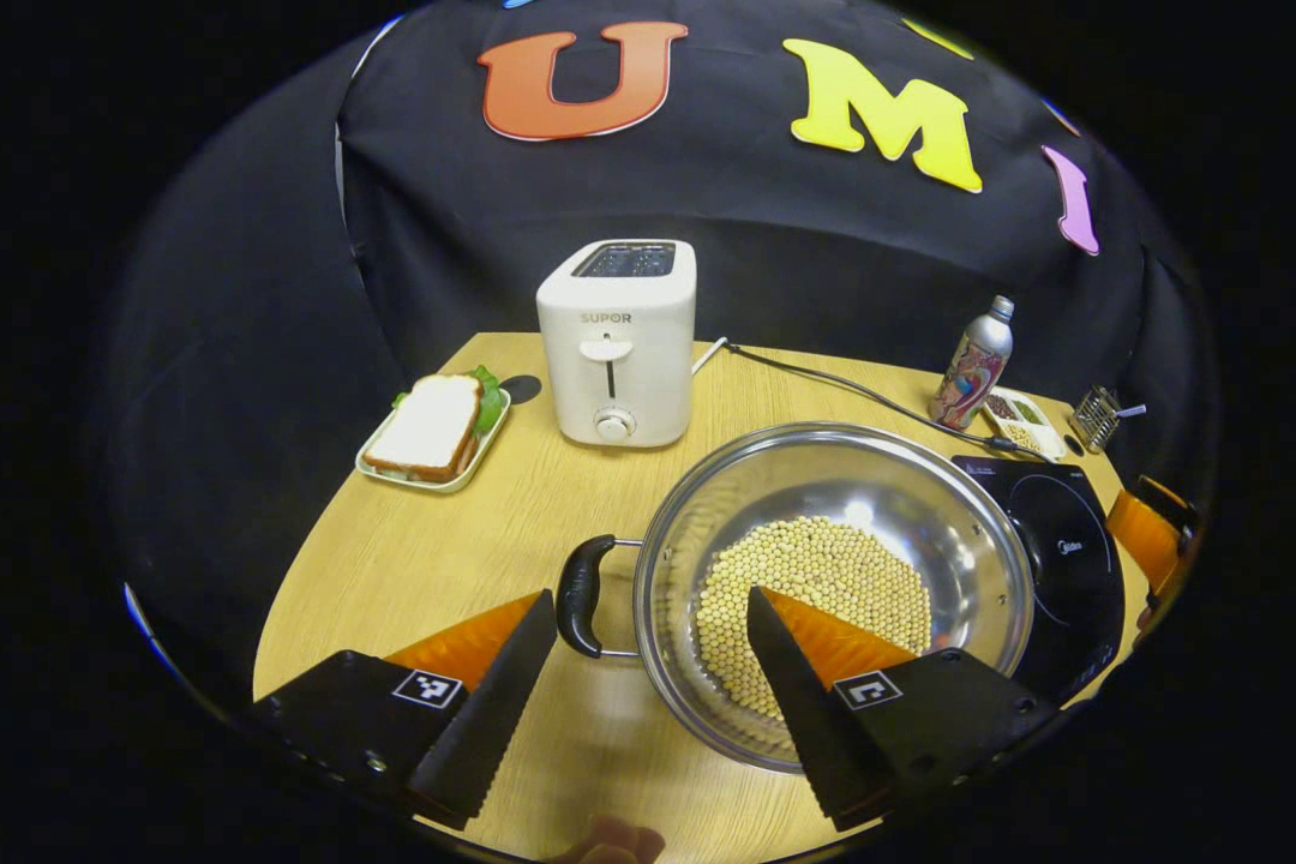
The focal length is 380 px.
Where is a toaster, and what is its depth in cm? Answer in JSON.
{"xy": [619, 295], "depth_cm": 24.2}
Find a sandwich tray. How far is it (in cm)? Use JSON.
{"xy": [454, 484], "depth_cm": 27.5}
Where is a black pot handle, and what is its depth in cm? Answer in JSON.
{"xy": [582, 568], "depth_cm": 17.9}
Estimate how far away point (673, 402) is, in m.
0.301
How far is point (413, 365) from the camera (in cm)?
57.4
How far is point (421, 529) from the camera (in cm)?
25.5
